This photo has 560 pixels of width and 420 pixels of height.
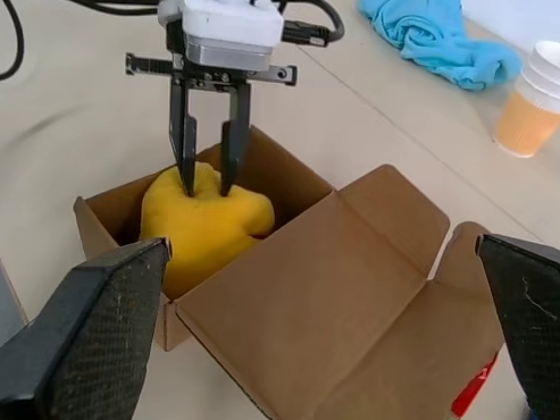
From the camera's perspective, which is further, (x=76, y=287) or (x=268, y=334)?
(x=268, y=334)

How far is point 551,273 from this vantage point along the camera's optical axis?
0.233 ft

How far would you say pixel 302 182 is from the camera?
0.32 meters

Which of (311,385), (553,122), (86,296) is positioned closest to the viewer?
(86,296)

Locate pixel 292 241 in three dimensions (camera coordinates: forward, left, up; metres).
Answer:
(0.265, -0.007, -0.018)

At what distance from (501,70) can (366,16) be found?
0.22m

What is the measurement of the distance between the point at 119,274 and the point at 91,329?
1.3 cm

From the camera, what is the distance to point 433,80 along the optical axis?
1.935 feet

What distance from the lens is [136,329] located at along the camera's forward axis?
0.08m

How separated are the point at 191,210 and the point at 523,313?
21.5 centimetres

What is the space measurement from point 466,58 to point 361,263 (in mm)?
457

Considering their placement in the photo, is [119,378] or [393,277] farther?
[393,277]

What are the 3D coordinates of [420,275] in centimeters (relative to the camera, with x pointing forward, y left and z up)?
(28.3, -9.0, -4.2)

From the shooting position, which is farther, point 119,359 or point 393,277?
point 393,277

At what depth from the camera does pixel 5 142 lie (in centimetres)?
37.4

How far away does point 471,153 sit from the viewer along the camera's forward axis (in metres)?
0.49

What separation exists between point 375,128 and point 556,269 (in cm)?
43.2

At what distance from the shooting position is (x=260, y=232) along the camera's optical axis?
11.56 inches

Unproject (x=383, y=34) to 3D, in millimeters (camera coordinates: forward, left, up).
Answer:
(646, -150, 256)

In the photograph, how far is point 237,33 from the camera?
0.700 feet

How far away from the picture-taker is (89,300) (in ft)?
0.22

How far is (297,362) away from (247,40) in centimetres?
16.1

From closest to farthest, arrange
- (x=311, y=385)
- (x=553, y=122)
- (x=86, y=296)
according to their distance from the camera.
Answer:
1. (x=86, y=296)
2. (x=311, y=385)
3. (x=553, y=122)
